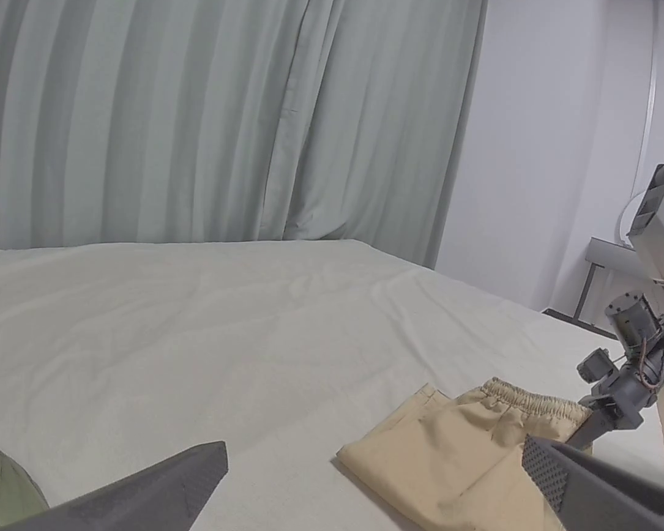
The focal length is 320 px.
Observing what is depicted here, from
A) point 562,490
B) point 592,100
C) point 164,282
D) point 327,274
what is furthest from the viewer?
point 592,100

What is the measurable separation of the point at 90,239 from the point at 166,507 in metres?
1.182

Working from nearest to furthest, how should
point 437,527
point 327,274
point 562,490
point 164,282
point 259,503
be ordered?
1. point 562,490
2. point 437,527
3. point 259,503
4. point 164,282
5. point 327,274

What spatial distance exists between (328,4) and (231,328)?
4.379ft

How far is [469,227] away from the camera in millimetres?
2078

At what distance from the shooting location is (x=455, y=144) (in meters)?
2.018

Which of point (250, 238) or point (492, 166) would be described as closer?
point (250, 238)

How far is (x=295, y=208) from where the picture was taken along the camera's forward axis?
4.897 feet

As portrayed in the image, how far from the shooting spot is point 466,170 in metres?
2.047

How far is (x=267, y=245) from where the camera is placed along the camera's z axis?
1.307 m

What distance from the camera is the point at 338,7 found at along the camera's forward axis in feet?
3.858

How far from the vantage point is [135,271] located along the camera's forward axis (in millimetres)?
771

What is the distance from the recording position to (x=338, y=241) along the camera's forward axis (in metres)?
1.636

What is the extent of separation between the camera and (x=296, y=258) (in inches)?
45.65

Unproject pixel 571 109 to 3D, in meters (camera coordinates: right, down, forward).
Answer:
(1.492, -1.035, 1.576)

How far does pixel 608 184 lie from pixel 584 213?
30.6cm

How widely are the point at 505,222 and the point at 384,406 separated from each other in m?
1.924

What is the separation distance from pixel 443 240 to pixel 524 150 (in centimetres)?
83.8

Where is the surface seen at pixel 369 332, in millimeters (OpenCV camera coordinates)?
(78, 141, 656)

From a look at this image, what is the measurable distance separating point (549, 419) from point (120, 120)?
1.299m

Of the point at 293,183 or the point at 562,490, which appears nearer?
the point at 562,490

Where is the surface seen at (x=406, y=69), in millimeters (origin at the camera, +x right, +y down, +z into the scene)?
(378, -1075, 1553)

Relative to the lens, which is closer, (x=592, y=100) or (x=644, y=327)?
(x=644, y=327)
